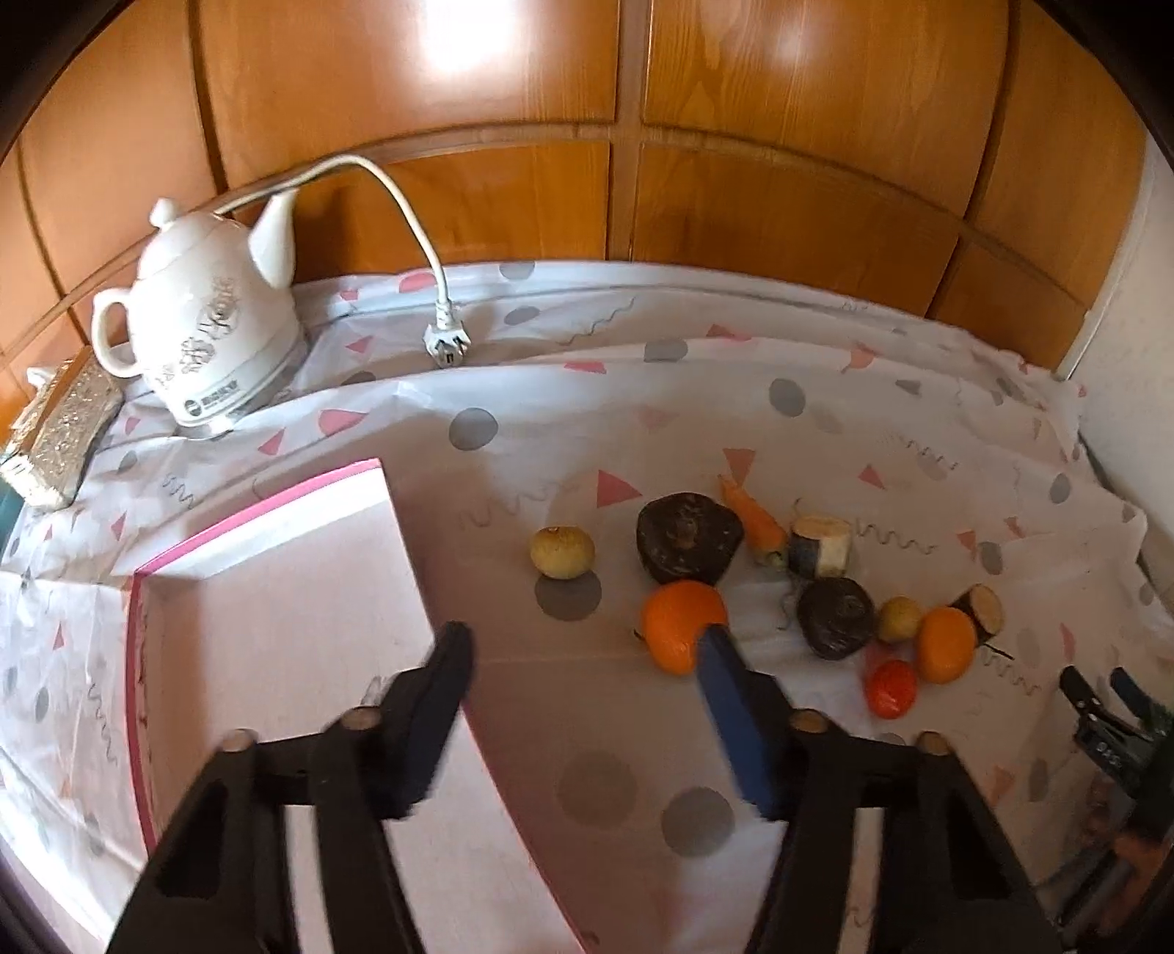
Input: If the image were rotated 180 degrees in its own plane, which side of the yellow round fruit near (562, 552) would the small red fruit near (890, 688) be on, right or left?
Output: Left.
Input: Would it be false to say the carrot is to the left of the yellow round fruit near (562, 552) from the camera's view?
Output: Yes.
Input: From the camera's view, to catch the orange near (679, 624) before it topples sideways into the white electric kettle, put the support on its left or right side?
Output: Left.
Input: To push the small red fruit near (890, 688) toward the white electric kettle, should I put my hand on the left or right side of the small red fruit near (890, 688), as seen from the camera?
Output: Right.
